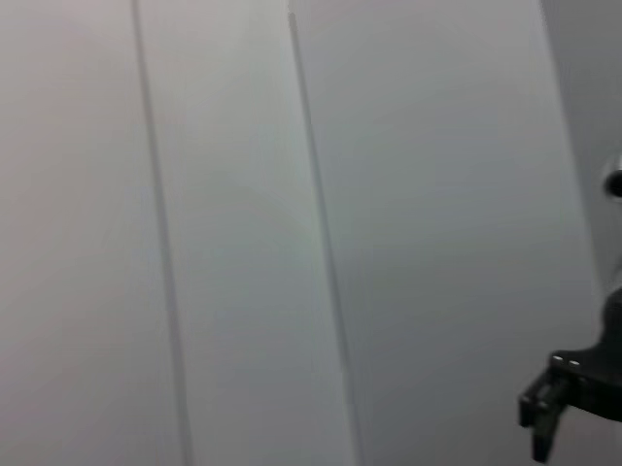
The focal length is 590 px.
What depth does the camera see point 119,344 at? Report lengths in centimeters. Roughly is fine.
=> approx. 57 centimeters
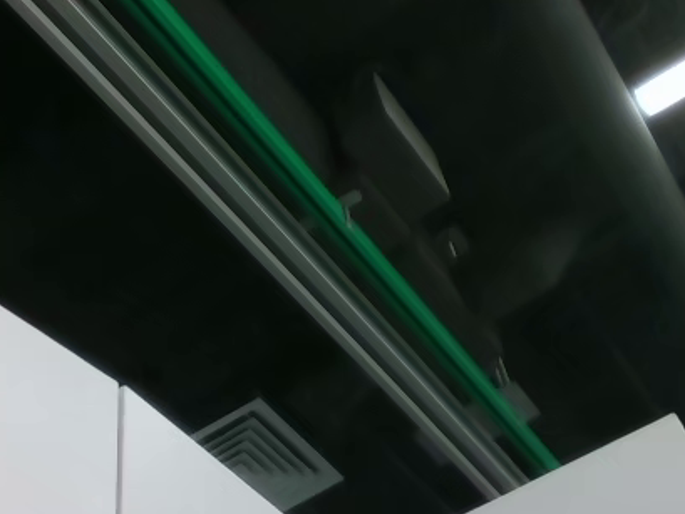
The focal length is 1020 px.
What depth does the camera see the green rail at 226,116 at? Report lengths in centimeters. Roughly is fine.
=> approx. 232 centimeters
